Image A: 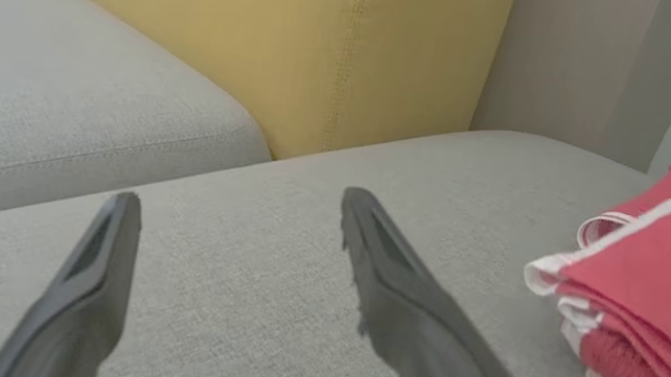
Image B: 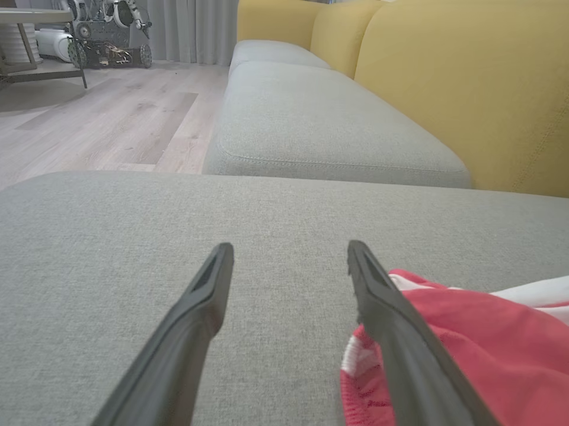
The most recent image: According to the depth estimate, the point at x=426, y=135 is 27 inches from the camera.
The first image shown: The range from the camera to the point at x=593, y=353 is 10 inches.
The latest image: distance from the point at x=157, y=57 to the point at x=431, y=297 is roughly 151 inches
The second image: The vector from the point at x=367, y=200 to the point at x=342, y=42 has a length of 61 inches.
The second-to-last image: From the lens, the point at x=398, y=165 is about 19 inches away.
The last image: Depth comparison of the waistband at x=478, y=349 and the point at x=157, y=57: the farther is the point at x=157, y=57.
